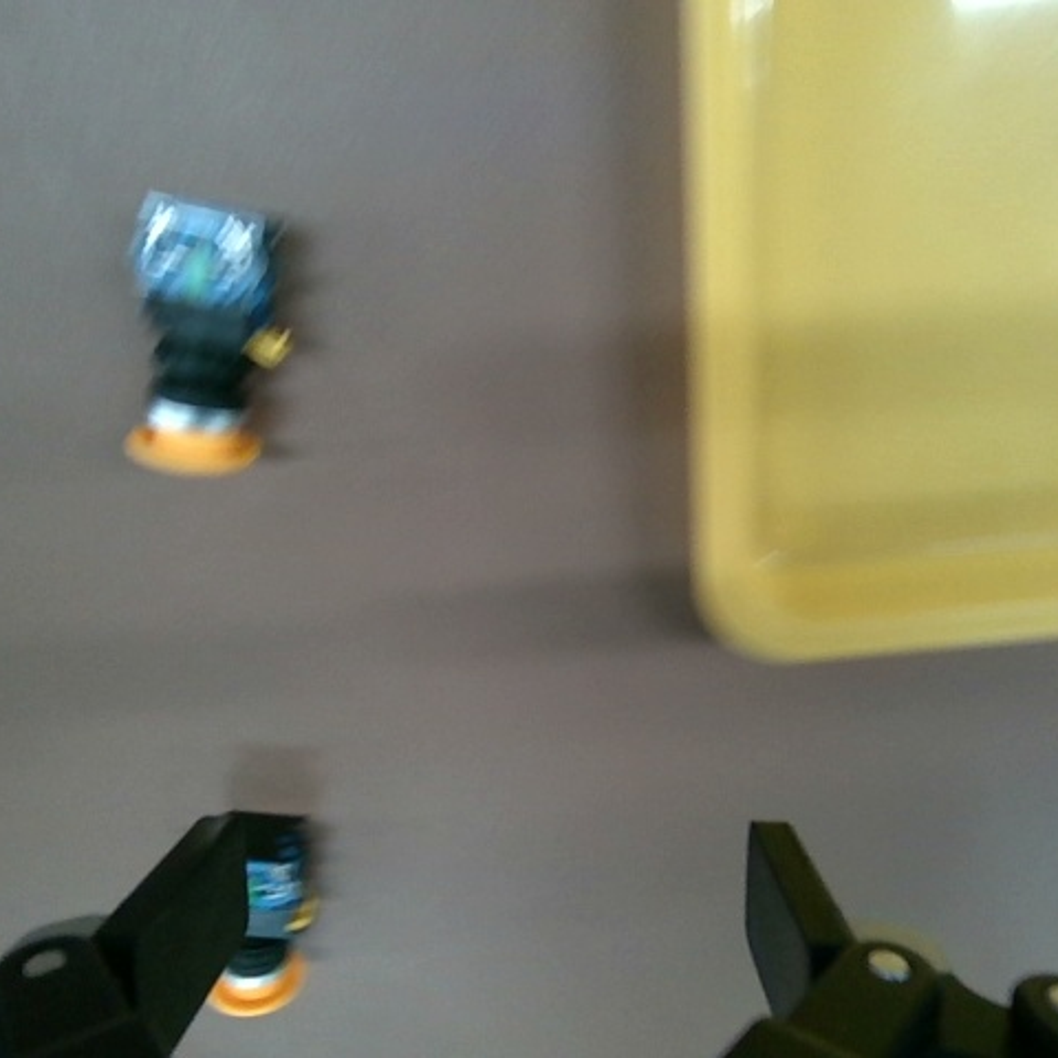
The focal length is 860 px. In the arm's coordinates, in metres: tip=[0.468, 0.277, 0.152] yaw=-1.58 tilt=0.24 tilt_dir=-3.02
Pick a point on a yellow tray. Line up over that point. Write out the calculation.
Yellow tray: pixel (977, 214)
Spot straight below the gripper: (514, 546)
Error right in the picture ≈ 0.153 m
Error up in the picture ≈ 0.112 m
Picture right, in the arm's axes = (cos(yaw), sin(yaw)) = (cos(-1.58), sin(-1.58)) = (-0.009, -1.000)
Picture up, in the arm's axes = (-sin(yaw), cos(yaw)) = (1.000, -0.009)
Move = error right · picture right + error up · picture up = 0.153 · (-0.009, -1.000) + 0.112 · (1.000, -0.009) = (0.111, -0.154) m
Target = tip + move = (0.468, 0.277) + (0.111, -0.154) = (0.579, 0.123) m
Distance to move = √(0.111² + (-0.154)²) = 0.190 m
Lined up before the move (within 0.02 m)? 0.190 ≥ 0.02, so no
